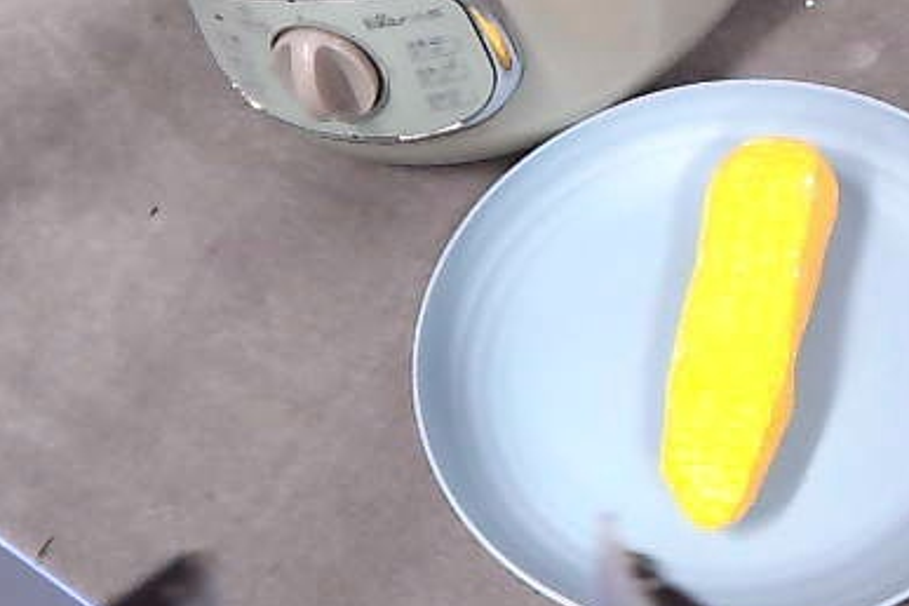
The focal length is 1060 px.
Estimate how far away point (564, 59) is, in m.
0.363
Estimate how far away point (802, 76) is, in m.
0.400
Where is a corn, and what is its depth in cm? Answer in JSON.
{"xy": [771, 196], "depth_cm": 33.5}
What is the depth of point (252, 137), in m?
0.481
